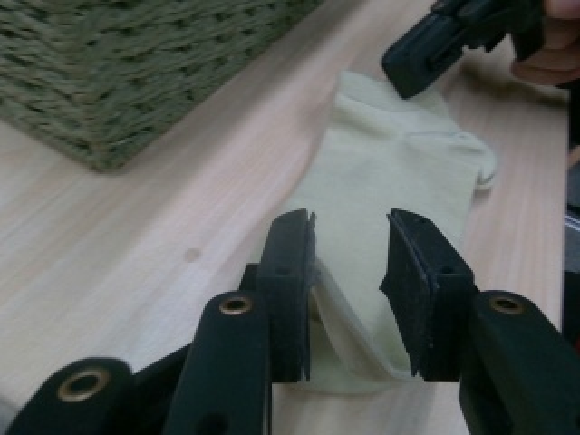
the spot at pixel (408, 231) ↔ the sock located at (385, 173) distance (cm): 11.0
3D dist the spot at pixel (452, 58) to the spot at pixel (495, 180) (cm): 7.1
range to the sock located at (385, 173) (cm): 19.6
